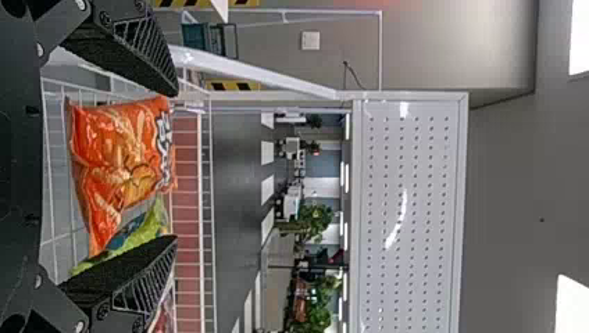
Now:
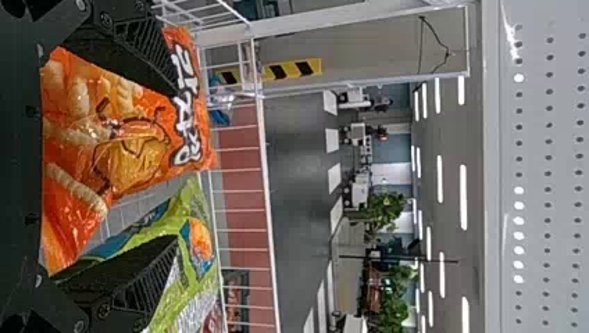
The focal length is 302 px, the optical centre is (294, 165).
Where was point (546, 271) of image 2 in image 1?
[384, 261]
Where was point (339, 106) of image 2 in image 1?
[276, 119]
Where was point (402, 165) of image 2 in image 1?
[332, 180]
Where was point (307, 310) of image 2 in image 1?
[233, 321]
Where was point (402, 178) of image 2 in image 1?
[331, 191]
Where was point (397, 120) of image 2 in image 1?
[330, 136]
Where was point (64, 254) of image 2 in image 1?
[98, 246]
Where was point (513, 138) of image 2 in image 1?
[367, 182]
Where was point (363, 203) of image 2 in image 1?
[293, 214]
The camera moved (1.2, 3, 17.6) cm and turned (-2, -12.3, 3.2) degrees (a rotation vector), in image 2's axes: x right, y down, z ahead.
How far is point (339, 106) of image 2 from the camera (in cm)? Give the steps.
In image 1: (276, 119)
Lens distortion: small
Without the rotation = (276, 119) rotated by (2, 12.3, -3.2) degrees = (338, 107)
Parallax in x = 338 - 339 = -1 px, too small to triangulate
Estimated depth ~ 874.0 cm
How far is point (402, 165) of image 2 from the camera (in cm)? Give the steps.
In image 1: (332, 180)
Lens distortion: small
Without the rotation = (332, 180) rotated by (2, 12.3, -3.2) degrees = (401, 166)
Parallax in x = 401 - 402 = -1 px, too small to triangulate
Estimated depth ~ 1228.9 cm
